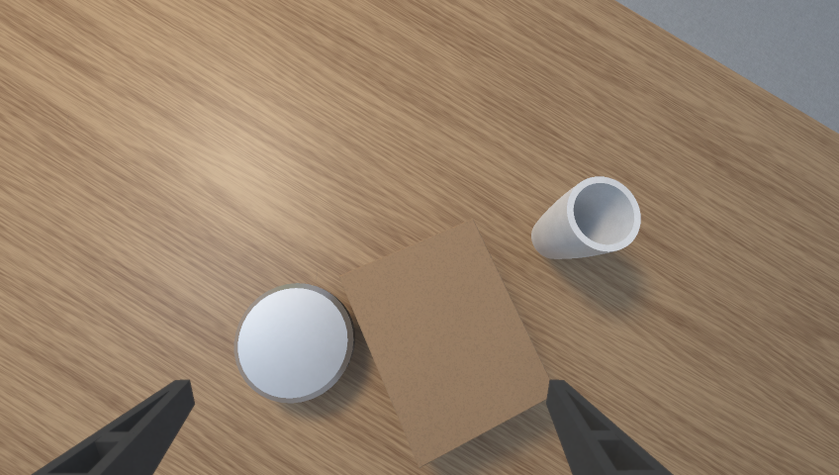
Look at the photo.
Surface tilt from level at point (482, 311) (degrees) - 0°
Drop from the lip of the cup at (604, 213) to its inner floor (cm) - 7.6cm
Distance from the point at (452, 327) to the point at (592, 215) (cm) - 15.1cm
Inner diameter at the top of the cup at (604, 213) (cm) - 4.5cm
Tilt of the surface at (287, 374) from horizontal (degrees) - 0°
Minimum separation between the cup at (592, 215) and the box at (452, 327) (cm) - 5.3cm
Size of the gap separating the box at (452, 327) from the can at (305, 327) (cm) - 0.6cm
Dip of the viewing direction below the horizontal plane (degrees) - 77°
